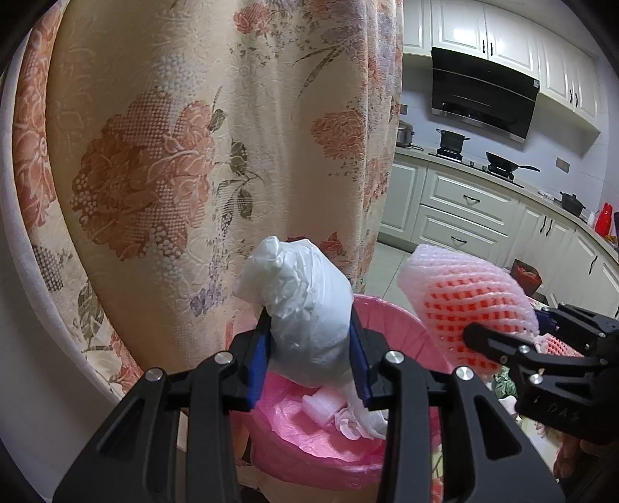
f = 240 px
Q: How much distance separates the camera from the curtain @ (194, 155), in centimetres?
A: 11.8cm
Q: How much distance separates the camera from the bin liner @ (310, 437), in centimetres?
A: 31.0cm
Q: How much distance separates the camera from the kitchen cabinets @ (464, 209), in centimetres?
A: 141.1cm
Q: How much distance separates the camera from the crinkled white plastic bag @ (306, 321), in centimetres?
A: 9.7cm
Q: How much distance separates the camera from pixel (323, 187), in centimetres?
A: 28.7cm
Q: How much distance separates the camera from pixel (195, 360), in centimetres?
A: 15.4cm
